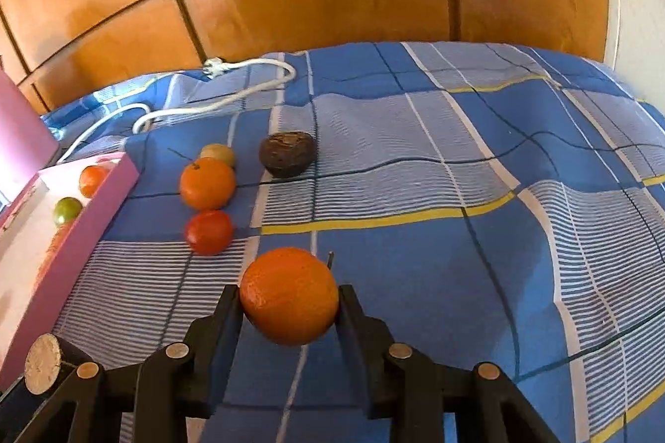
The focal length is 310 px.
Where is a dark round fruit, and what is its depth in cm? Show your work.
Location: (287, 153)
Opposite edges: (258, 155), (317, 155)
Size in the image = 317 - 258 = 59 px
Real size ≈ 4.3 cm
Distance from the camera = focal length * real size / size in the image = 310 * 4.3 / 59 = 22.6 cm
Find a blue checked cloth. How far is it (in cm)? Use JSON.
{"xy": [468, 262], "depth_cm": 13.7}
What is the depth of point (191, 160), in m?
0.264
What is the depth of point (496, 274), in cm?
12.4
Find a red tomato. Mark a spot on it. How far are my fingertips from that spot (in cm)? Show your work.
Where the fingertips would meet: at (289, 295), depth ≈ 12.9 cm
Red tomato: at (210, 232), depth ≈ 17.6 cm
Ahead = object depth - fingertip depth = 17.6 - 12.9 = 4.7 cm
Right of the fingertips ≈ -4.6 cm
Down from the fingertips ≈ -2.4 cm
Straight-line distance = sqrt(ahead^2 + right^2 + down^2) = sqrt(4.7^2 + (-4.6)^2 + (-2.4)^2) = 7.0 cm
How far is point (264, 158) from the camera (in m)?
0.219
